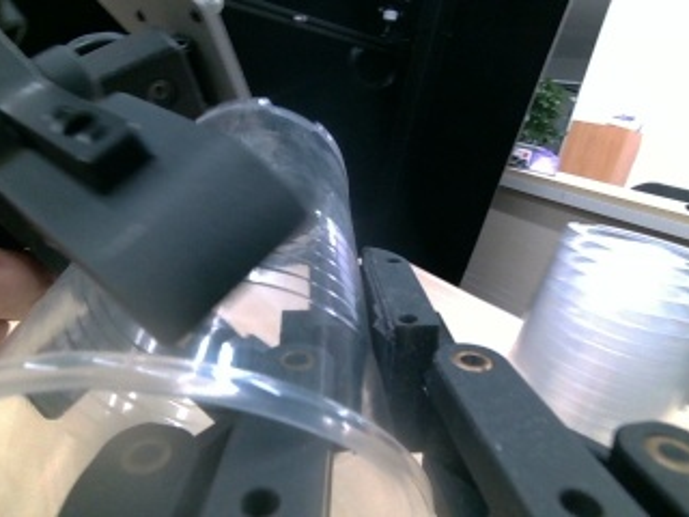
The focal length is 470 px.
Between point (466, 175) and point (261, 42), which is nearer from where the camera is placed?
point (261, 42)

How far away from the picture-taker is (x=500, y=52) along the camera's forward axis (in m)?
1.42

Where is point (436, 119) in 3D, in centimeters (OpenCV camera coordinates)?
(30.5, -46.8, 159.6)

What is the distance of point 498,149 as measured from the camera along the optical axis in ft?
4.84

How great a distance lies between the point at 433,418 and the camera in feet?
0.24

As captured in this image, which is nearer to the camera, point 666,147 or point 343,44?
point 343,44

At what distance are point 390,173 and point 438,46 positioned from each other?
0.44m

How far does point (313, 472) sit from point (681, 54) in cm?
409.4

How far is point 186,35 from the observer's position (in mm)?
179

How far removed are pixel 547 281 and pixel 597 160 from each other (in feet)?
13.04

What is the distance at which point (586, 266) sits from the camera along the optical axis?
6.26 inches

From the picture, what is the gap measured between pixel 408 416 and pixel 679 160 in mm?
3956

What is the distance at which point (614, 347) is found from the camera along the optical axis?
15.3 centimetres

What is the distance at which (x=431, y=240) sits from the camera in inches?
66.29

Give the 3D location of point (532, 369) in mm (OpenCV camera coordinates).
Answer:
(67, 39, 171)

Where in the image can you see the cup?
(181, 356)

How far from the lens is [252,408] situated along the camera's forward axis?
0.06 m

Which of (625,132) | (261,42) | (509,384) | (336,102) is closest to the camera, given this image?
(509,384)
